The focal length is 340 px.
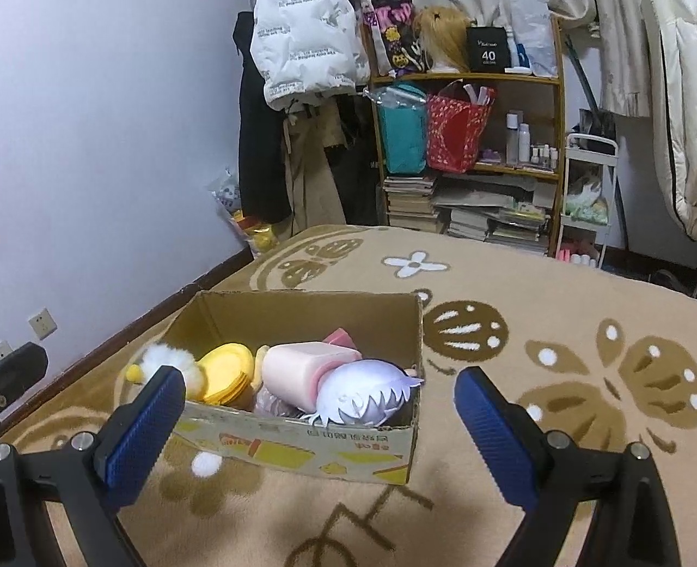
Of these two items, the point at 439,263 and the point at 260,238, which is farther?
the point at 260,238

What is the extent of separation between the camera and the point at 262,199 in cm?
121.7

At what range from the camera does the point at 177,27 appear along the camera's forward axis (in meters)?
0.891

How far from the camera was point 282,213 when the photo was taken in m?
1.277

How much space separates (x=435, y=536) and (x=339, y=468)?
0.106 meters

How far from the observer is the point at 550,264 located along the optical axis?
52.0 centimetres

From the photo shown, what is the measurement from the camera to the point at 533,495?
0.058 metres

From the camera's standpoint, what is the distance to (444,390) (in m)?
0.345

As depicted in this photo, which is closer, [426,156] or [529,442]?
[529,442]

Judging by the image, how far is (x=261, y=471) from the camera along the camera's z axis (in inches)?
11.12

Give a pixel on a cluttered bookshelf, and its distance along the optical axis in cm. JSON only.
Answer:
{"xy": [474, 152], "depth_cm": 100.7}

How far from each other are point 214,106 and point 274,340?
3.896ft

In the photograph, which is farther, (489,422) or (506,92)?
(506,92)

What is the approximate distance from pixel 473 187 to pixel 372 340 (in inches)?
40.43

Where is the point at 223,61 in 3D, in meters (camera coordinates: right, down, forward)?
(-0.503, -0.926, 1.109)

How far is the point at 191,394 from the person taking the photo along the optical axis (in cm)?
25.3

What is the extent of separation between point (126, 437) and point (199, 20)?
4.947 ft

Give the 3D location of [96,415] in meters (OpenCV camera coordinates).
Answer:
(-0.342, 0.187, 0.341)
